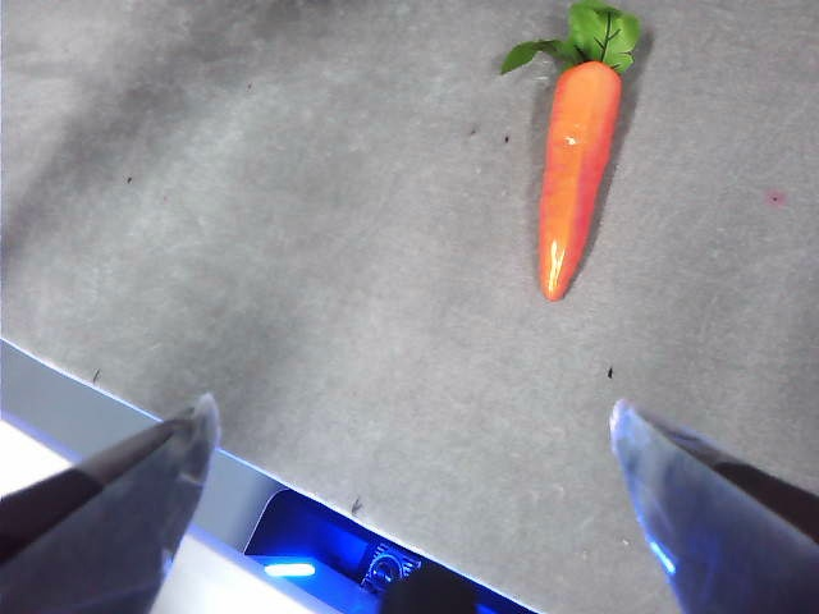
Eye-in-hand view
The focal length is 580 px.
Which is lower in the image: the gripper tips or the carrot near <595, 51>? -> the gripper tips
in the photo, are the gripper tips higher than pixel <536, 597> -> yes
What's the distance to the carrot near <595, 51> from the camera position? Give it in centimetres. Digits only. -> 34.9
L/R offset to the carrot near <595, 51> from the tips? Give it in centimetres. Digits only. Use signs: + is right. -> +10.7
